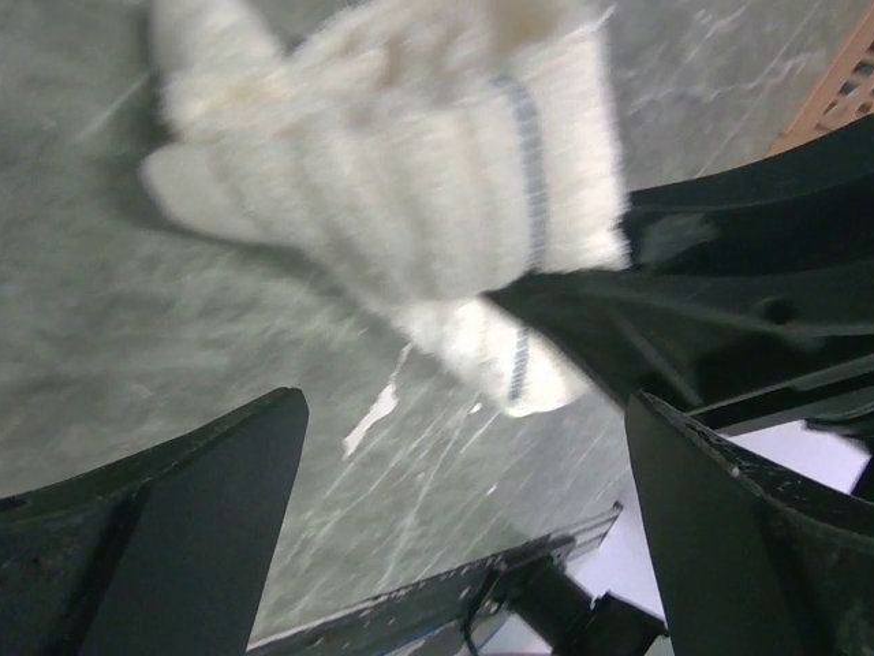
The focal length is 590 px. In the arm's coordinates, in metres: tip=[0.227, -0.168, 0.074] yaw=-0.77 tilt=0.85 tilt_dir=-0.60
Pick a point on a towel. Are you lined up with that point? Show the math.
Towel: pixel (398, 149)
Going straight down, the gripper lands at: (298, 281)
Offset right in the picture ≈ 0.004 m
Offset up in the picture ≈ 0.059 m
Picture right, in the arm's axes = (cos(yaw), sin(yaw)) = (cos(-0.77), sin(-0.77)) = (0.718, -0.696)
Picture up, in the arm's axes = (-sin(yaw), cos(yaw)) = (0.696, 0.718)
Move = offset right × picture right + offset up × picture up = 0.004 × (0.718, -0.696) + 0.059 × (0.696, 0.718) = (0.044, 0.040) m
Target = tip + move = (0.227, -0.168) + (0.044, 0.040) = (0.271, -0.128) m
Length of the move = √(0.044² + 0.040²) = 0.059 m
Lined up (within 0.02 m)? 0.059 ≥ 0.02, so no
